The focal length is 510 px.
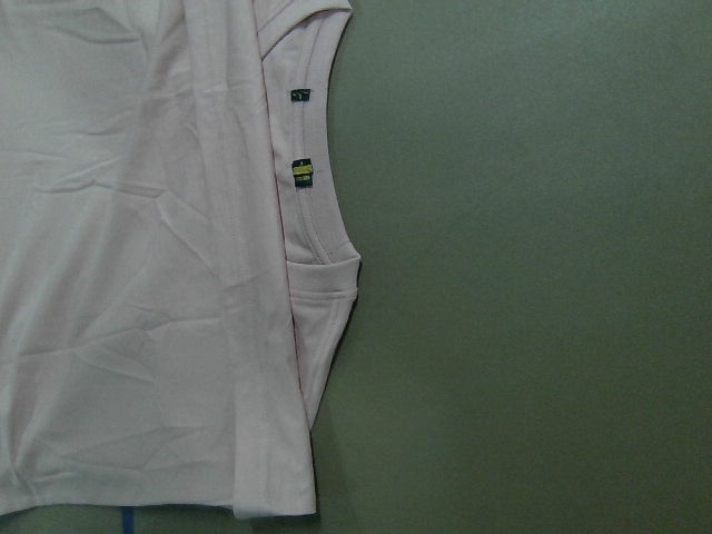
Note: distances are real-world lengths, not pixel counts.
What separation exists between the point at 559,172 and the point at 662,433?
0.440ft

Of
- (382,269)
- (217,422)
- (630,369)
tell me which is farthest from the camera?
(217,422)

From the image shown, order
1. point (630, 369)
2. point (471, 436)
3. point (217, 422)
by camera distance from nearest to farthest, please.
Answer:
point (630, 369)
point (471, 436)
point (217, 422)

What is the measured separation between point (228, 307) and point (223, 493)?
0.112m

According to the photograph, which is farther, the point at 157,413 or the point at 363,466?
the point at 157,413

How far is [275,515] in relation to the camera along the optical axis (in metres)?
0.298

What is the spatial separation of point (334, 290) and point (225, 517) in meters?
0.153

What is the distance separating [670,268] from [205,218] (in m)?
0.262

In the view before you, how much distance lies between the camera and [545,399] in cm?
25.7

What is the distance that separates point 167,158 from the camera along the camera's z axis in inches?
13.51

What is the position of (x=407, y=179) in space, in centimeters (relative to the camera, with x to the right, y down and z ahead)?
(2.8, -4.8, 29.0)

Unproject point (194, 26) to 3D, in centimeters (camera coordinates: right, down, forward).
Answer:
(-10.9, -16.0, 34.3)

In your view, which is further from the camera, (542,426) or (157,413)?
(157,413)

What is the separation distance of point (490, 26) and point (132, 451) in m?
0.337

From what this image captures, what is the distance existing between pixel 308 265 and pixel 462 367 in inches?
4.14

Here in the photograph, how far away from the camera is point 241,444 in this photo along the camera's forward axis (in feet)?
1.013

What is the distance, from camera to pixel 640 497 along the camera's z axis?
0.788 feet

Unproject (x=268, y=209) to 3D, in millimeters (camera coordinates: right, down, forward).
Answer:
(-54, -34, 313)

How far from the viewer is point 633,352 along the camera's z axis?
0.246 metres

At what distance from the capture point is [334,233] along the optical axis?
0.300 m

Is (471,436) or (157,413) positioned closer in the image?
(471,436)

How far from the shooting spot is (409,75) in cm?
29.5

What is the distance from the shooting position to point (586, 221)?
258 millimetres
